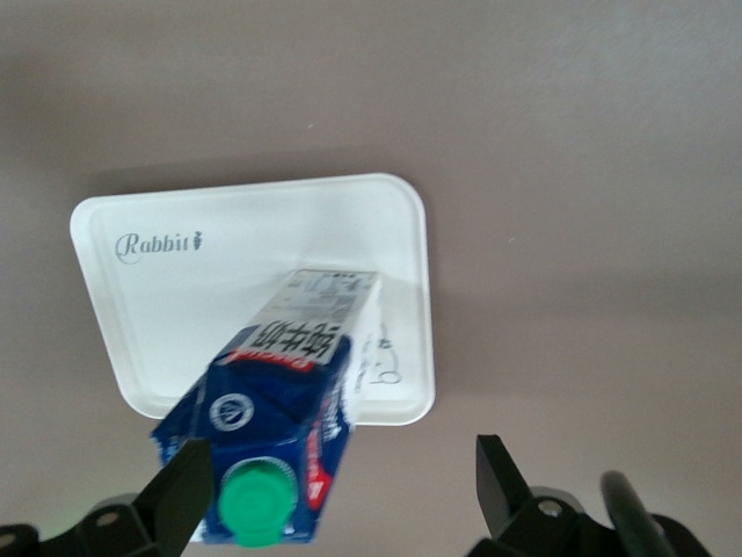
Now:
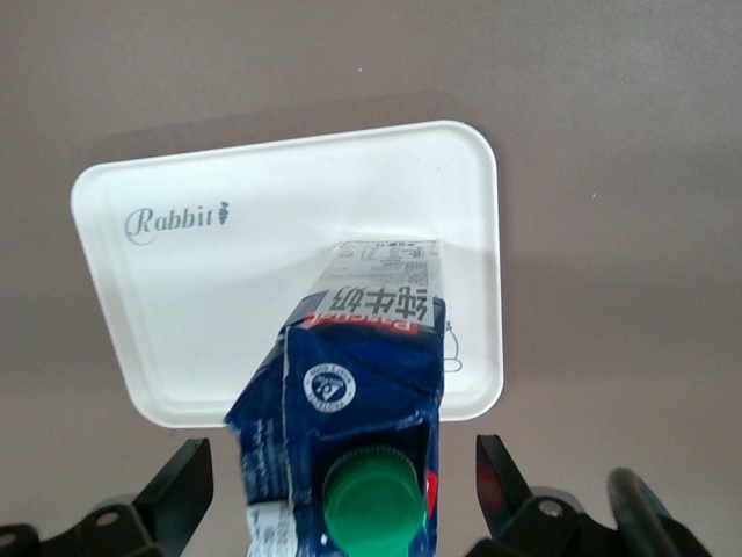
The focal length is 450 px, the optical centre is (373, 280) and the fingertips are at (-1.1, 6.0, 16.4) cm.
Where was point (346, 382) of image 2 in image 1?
[247, 408]
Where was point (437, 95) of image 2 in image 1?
[375, 150]
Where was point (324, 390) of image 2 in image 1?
[227, 414]
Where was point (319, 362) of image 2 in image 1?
[228, 392]
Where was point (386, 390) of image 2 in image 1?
[273, 416]
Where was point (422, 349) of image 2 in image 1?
[309, 384]
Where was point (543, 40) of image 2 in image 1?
[464, 107]
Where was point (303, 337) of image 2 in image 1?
[218, 372]
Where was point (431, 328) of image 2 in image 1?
[324, 366]
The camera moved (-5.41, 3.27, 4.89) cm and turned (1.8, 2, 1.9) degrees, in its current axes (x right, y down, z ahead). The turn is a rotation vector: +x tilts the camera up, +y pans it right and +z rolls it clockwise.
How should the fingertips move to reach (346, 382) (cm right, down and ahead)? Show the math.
In image 1: (247, 408)
Lens distortion: small
Without the rotation = (247, 408) rotated by (-1.8, -2, -1.9) degrees = (233, 429)
Parallax in x = 233 - 346 = -113 px
Pixels from centre = 233 - 373 = -140 px
Depth = (focal length * move right - pixels from centre * move ahead) / parallax = (450 * (-5.41) - (-140) * 4.89) / (-113) = (-2434.5 - (-684.6)) / (-113) = -1749.9 / (-113) = 15.5 cm
Right of the camera = (x - centre x) * depth / focal length = (346 - 373) * 15.5 / 450 = -0.9 cm
Down from the camera = (y - centre y) * depth / focal length = (382 - 280) * 15.5 / 450 = 3.5 cm
From the fingertips = (right, down, depth) - fingertips = (-0.9, 3.5, 15.5) - (-1.1, 6.0, 16.4) = (0.2, -2.5, -0.9) cm
Between the fingers? no
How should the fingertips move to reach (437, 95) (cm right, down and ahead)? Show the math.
In image 1: (375, 150)
Lens distortion: small
Without the rotation = (375, 150) rotated by (-1.8, -2, -1.9) degrees = (355, 165)
Parallax in x = 355 - 437 = -82 px
Pixels from centre = 355 - 373 = -18 px
Depth = (focal length * move right - pixels from centre * move ahead) / parallax = (450 * (-5.41) - (-18) * 4.89) / (-82) = (-2434.5 - (-88.02)) / (-82) = -2346.48 / (-82) = 28.6 cm
Right of the camera = (x - centre x) * depth / focal length = (437 - 373) * 28.6 / 450 = 4.1 cm
Down from the camera = (y - centre y) * depth / focal length = (95 - 280) * 28.6 / 450 = -11.8 cm
From the fingertips = (right, down, depth) - fingertips = (4.1, -11.8, 28.6) - (-1.1, 6.0, 16.4) = (5.2, -17.8, 12.2) cm
Between the fingers? no
